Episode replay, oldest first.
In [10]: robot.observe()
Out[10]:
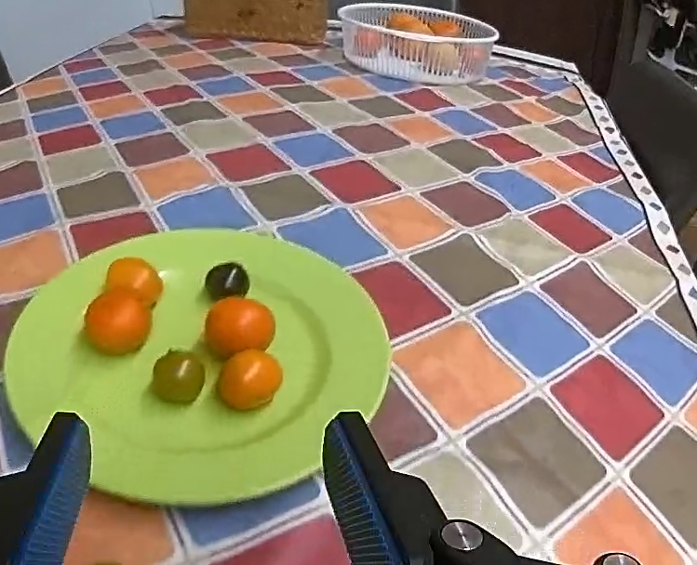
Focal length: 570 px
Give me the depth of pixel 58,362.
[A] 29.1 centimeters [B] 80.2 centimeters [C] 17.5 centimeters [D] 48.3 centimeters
[A]
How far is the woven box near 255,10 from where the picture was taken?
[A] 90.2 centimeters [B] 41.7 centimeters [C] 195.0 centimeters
[A]
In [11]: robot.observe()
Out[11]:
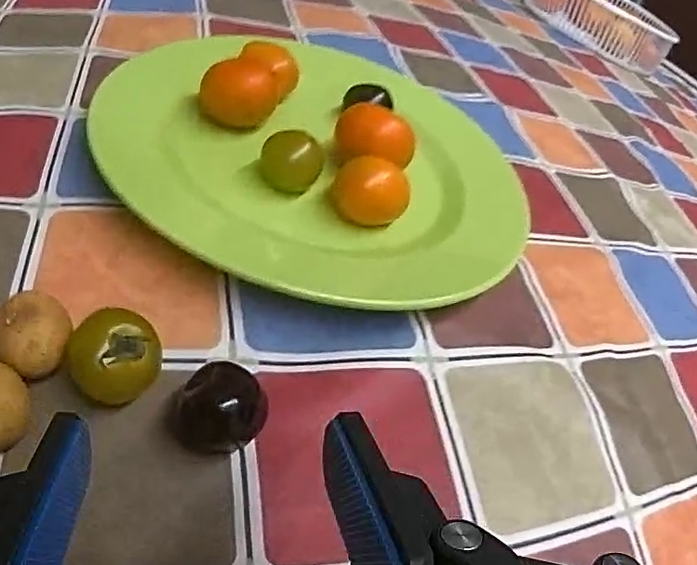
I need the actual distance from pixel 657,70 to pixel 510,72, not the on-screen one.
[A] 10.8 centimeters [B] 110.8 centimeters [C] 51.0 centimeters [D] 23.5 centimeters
[C]
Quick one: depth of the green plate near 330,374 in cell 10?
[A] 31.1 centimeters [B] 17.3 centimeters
[A]
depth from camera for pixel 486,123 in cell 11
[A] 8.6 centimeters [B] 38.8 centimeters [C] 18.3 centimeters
[B]
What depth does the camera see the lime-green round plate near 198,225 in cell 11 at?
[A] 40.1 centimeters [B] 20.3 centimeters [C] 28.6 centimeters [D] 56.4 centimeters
[B]
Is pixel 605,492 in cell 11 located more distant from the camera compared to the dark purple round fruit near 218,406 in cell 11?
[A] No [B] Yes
[B]
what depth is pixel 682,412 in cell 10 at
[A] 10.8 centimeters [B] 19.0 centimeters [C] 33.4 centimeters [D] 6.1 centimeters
[C]
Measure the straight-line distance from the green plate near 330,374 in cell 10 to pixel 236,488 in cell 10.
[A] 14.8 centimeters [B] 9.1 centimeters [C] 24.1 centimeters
[B]
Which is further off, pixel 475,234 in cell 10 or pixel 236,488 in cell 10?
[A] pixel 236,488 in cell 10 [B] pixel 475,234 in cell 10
[B]
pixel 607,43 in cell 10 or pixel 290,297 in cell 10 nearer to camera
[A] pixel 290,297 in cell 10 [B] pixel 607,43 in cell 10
[A]
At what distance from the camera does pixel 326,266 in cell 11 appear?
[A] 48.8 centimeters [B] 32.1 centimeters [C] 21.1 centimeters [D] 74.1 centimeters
[C]
